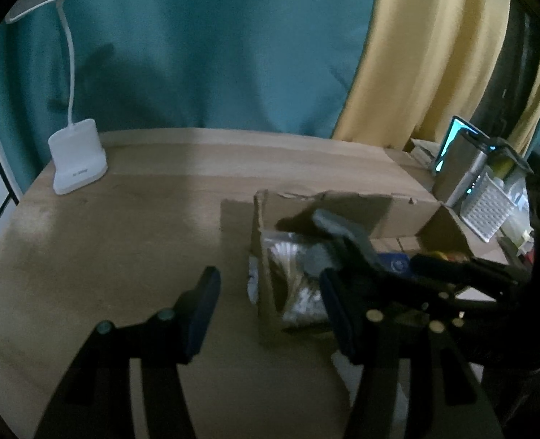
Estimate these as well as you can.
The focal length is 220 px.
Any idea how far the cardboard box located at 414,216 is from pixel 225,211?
24.2 cm
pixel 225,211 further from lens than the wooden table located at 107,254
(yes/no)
yes
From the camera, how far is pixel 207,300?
9.3 cm
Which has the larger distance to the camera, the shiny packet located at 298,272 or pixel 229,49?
pixel 229,49
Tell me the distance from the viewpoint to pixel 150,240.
21.5 cm
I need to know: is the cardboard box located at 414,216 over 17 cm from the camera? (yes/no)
yes
